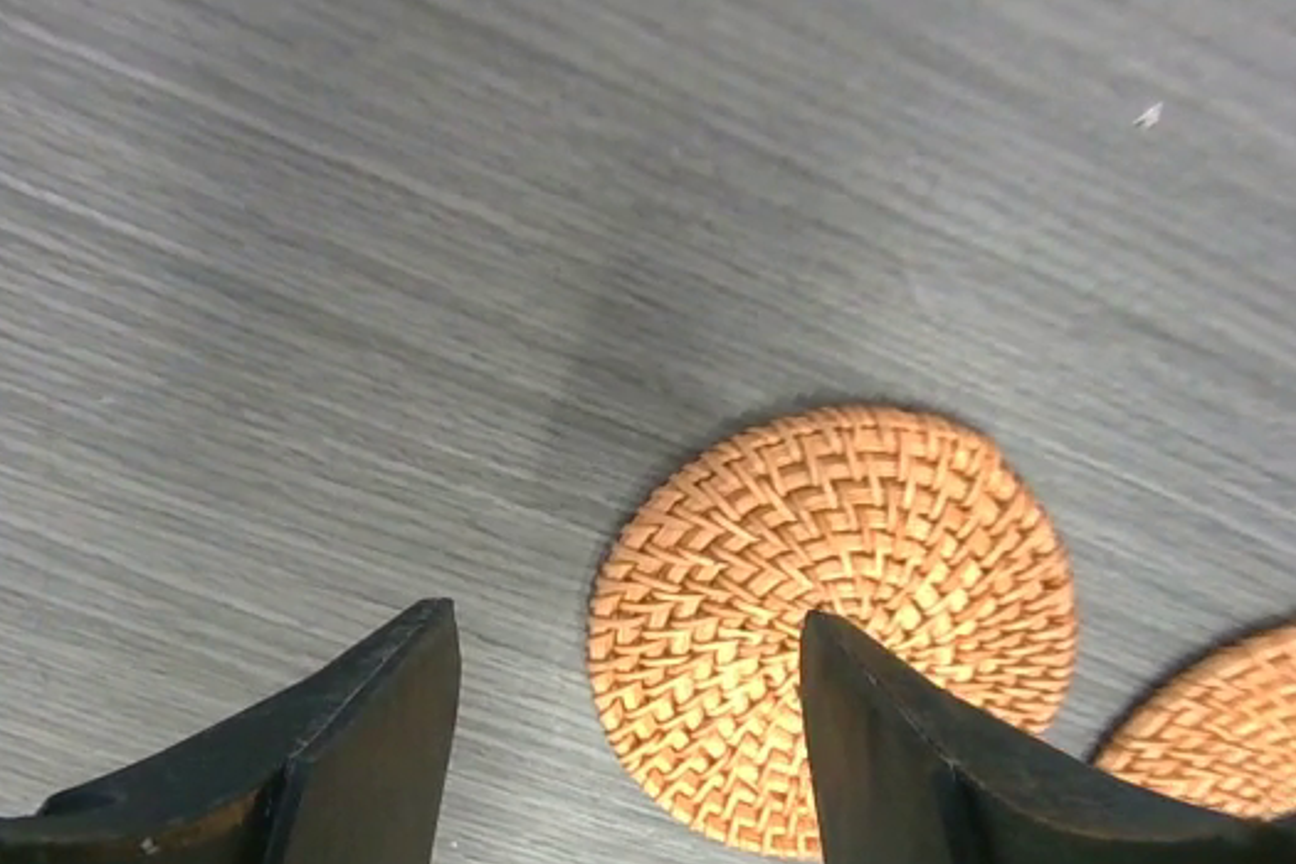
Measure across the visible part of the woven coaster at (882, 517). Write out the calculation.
Actual span ≈ 9.5 cm
Edge pixels: (609, 742), (1030, 498)
Apparent span = sqrt((1030 - 609)^2 + (742 - 498)^2) = 487 px
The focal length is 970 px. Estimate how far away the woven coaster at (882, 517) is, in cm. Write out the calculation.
Depth = focal length * actual span / apparent span = 970 * 9.5 / 487 = 18.9 cm
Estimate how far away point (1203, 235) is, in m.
0.170
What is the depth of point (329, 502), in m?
0.180
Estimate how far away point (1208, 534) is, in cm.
19.1
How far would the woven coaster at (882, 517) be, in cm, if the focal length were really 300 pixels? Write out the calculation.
Depth = focal length * actual span / apparent span = 300 * 9.5 / 487 = 5.9 cm
